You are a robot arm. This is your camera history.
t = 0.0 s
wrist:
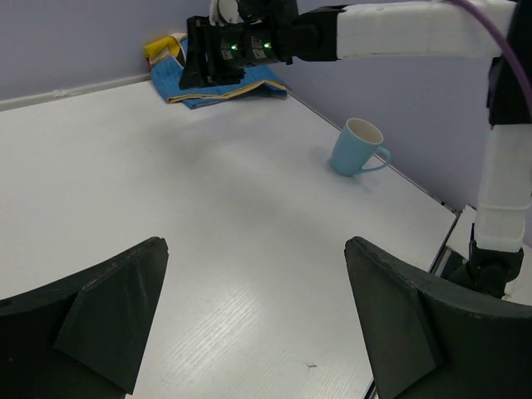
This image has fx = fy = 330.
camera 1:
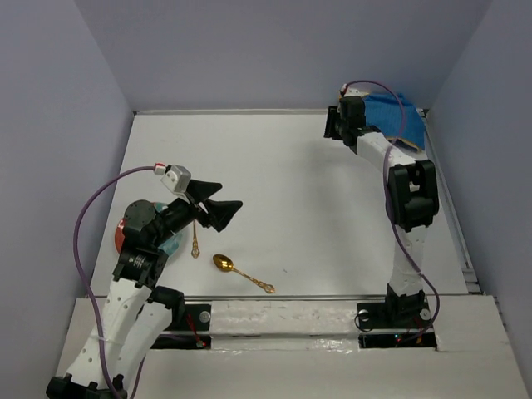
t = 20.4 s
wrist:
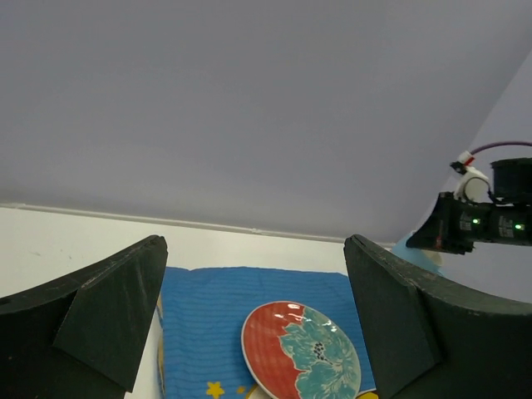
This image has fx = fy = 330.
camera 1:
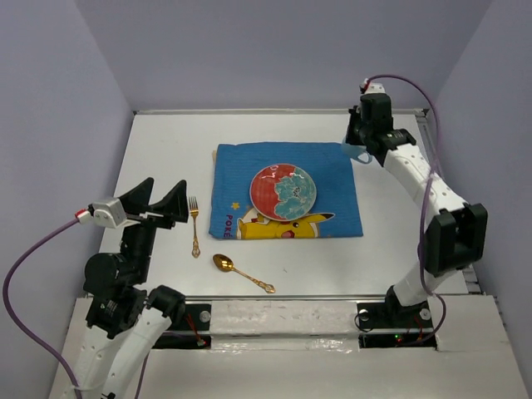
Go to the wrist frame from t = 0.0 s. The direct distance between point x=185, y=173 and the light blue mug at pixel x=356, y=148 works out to 334 millimeters.
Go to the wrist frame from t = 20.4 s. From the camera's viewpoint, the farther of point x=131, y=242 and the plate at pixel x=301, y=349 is point x=131, y=242.
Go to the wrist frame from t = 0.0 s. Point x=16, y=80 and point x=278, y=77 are 620 millimeters apart.
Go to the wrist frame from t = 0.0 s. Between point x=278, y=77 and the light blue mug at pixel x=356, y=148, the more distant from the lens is point x=278, y=77.
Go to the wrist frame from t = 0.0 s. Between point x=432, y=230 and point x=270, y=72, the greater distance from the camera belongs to point x=270, y=72.
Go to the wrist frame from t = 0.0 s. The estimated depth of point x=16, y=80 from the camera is 549 millimeters.
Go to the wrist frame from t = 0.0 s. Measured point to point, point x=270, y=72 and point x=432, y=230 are 556 millimeters apart.
